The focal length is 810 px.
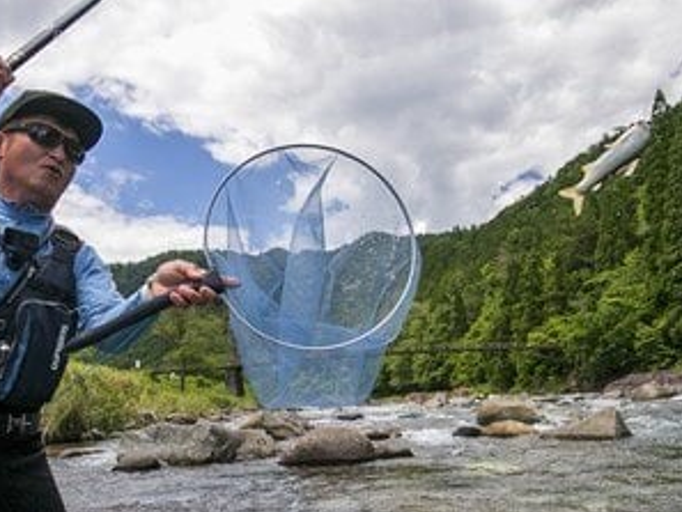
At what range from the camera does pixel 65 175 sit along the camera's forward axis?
12.7 ft

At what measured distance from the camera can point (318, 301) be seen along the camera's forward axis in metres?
6.43

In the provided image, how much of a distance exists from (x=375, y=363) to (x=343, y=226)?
3.90ft

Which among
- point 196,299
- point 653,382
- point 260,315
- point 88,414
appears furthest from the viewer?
point 653,382

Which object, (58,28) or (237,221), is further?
(237,221)

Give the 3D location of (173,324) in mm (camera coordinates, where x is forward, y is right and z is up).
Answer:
(26971, -5648, -2320)

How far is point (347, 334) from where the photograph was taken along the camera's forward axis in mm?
5966

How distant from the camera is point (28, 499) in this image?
365 cm

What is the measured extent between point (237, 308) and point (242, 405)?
35739 millimetres

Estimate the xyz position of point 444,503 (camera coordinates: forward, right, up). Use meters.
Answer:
(7.67, 0.98, -2.36)

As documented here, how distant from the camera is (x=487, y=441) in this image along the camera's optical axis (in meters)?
14.9

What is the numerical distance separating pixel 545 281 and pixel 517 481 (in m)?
69.8

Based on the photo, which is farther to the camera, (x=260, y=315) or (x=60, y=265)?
(x=260, y=315)

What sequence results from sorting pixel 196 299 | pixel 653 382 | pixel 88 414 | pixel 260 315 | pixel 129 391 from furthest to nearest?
1. pixel 653 382
2. pixel 129 391
3. pixel 88 414
4. pixel 260 315
5. pixel 196 299

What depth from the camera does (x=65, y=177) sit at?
12.7 ft

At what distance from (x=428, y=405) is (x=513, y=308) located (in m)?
39.9

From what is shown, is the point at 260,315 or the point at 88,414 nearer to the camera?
the point at 260,315

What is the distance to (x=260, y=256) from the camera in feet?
21.3

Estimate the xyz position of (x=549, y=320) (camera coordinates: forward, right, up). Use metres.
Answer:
(72.05, 18.50, -5.72)

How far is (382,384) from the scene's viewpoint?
78.7 m

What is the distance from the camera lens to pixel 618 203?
7748cm

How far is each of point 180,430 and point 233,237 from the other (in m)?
9.20

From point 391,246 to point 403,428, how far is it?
15.0 m
